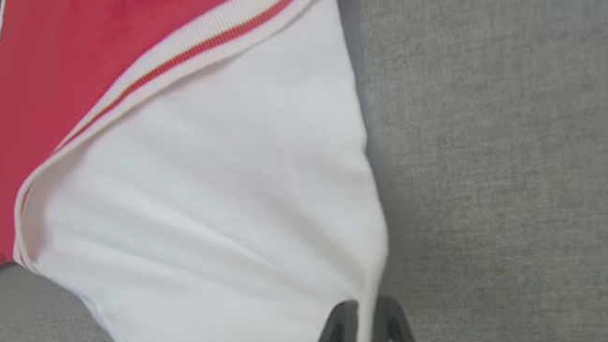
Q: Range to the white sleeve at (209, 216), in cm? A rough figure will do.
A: 14 cm.
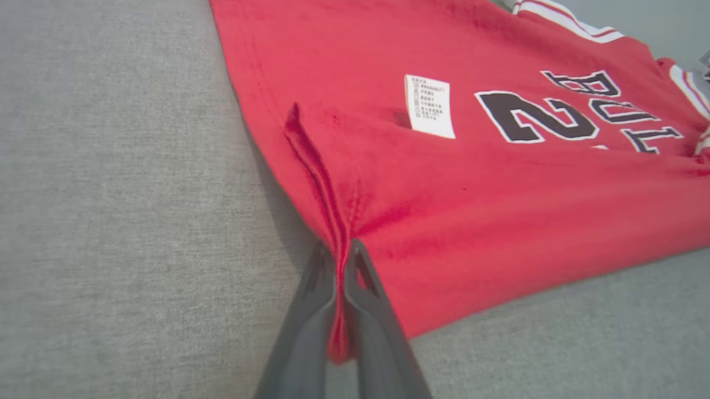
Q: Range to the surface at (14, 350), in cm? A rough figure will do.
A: 9 cm.
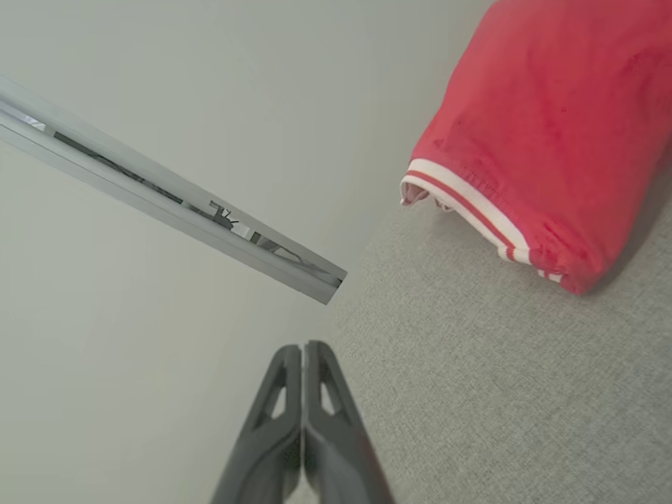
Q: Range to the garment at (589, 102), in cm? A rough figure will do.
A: 22 cm.
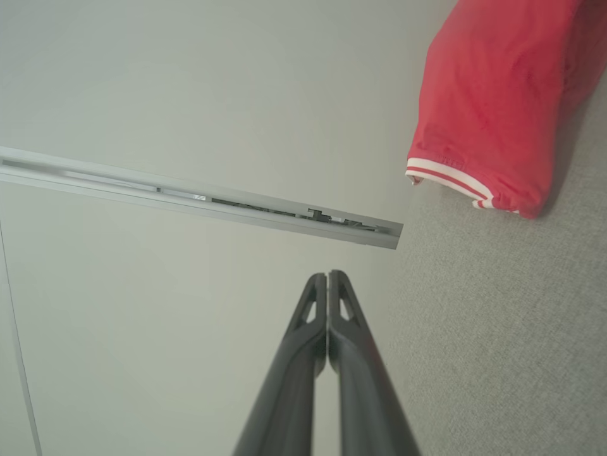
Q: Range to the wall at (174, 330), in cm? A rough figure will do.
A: 86 cm.
